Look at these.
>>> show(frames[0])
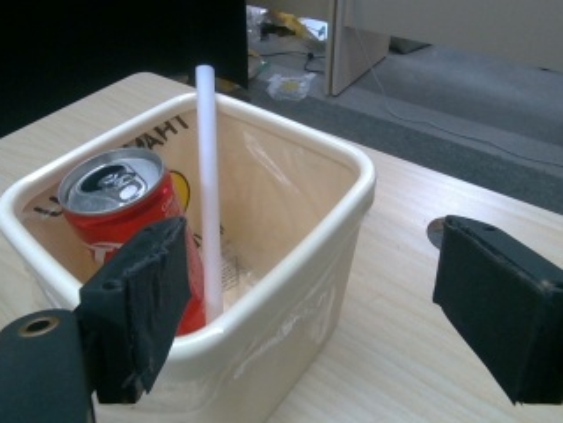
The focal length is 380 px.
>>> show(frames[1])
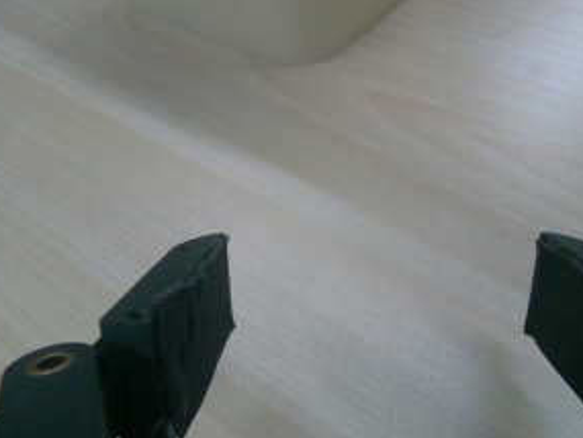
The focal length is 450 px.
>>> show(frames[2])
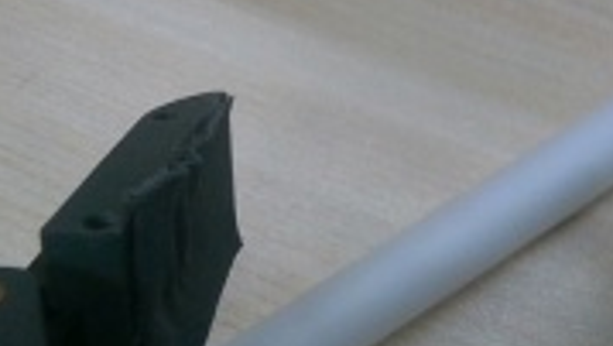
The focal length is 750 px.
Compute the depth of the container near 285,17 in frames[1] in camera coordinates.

0.181m

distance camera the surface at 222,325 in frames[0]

0.136m

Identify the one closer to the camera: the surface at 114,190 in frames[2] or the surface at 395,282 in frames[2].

The surface at 114,190 in frames[2]

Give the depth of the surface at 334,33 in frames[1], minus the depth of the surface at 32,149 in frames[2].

0.047m

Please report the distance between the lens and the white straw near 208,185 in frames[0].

0.244m

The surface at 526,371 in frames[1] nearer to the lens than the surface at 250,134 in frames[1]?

Yes

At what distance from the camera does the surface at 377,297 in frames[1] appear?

0.132m

